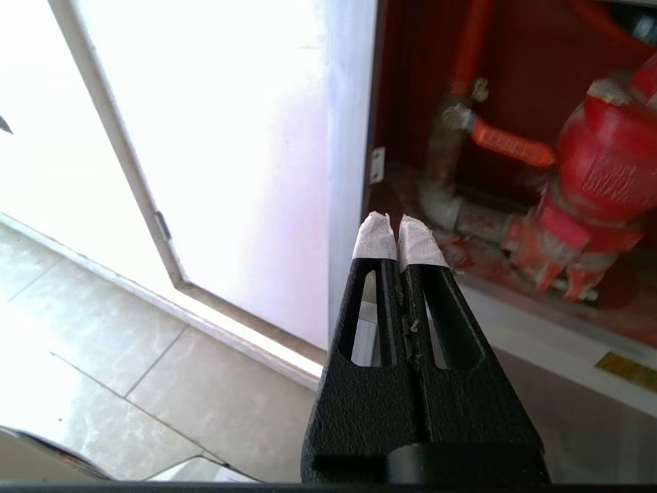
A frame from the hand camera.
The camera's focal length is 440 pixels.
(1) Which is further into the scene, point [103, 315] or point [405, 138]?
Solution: Point [103, 315]
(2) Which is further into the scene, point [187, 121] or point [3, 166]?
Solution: Point [3, 166]
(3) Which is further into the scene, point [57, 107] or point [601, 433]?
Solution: Point [57, 107]
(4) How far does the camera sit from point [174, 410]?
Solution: 1352 millimeters
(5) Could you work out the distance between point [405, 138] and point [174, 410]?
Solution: 1149 millimeters
